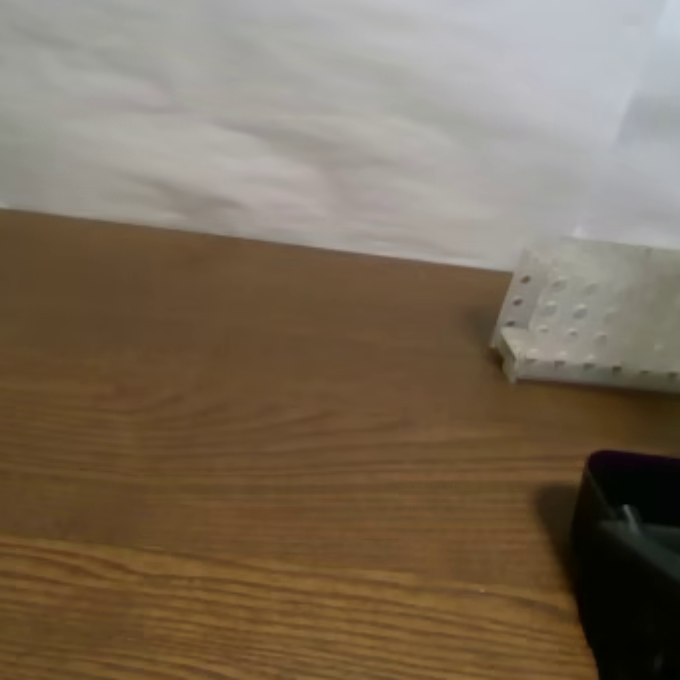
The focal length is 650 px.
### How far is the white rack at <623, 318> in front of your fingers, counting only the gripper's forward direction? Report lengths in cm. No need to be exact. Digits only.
35

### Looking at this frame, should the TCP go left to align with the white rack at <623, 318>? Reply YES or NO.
NO

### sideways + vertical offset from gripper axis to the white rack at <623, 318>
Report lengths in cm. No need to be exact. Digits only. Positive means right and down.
[23, 12]

